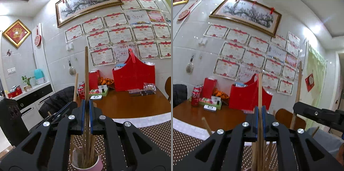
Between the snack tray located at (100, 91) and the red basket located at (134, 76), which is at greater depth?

The snack tray is further away.

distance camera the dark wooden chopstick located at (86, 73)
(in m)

Looks like 0.157 metres.

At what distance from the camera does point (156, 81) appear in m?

0.667 metres or so.

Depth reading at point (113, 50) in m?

0.791 metres, roughly.

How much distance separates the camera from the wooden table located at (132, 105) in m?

Maybe 0.460 metres.

